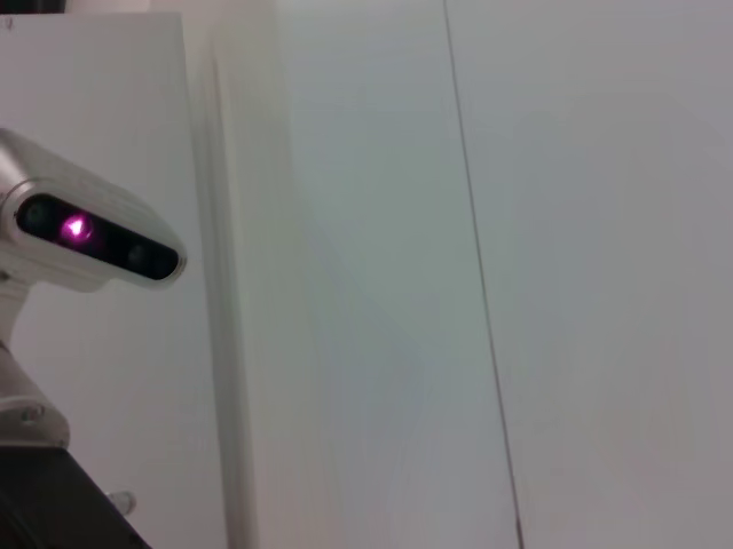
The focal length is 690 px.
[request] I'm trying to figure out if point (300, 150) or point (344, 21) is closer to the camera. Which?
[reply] point (344, 21)
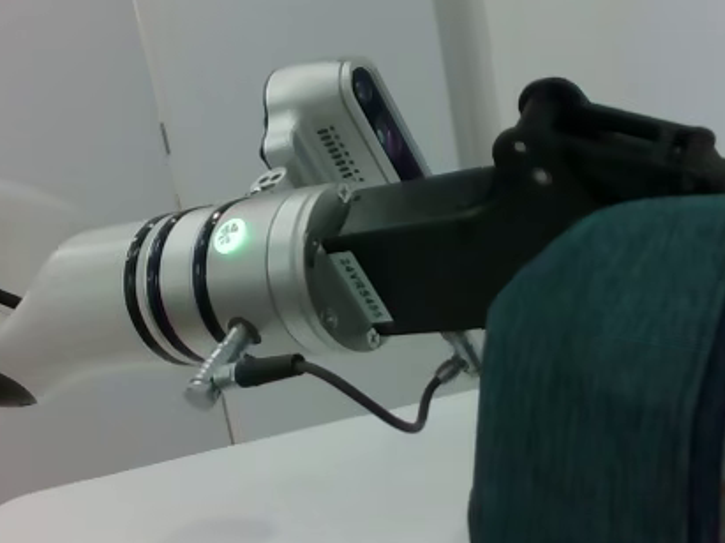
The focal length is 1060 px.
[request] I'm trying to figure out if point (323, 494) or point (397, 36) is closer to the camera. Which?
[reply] point (323, 494)
